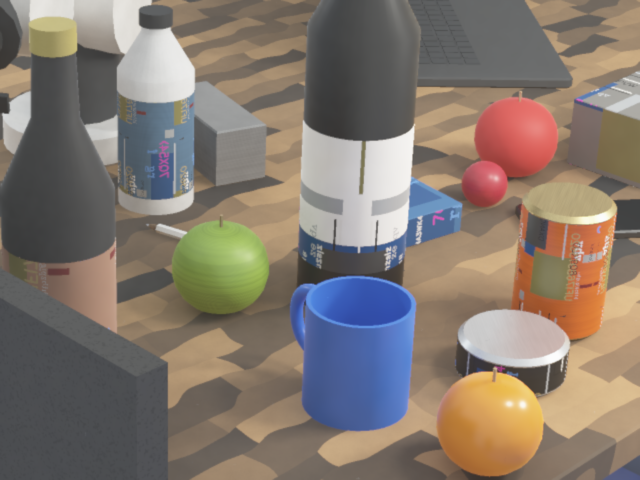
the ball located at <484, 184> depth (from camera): 1.54 metres
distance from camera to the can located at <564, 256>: 1.30 metres
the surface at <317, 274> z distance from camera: 1.35 metres
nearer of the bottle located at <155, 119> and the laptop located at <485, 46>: the bottle
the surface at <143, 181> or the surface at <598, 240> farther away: the surface at <143, 181>
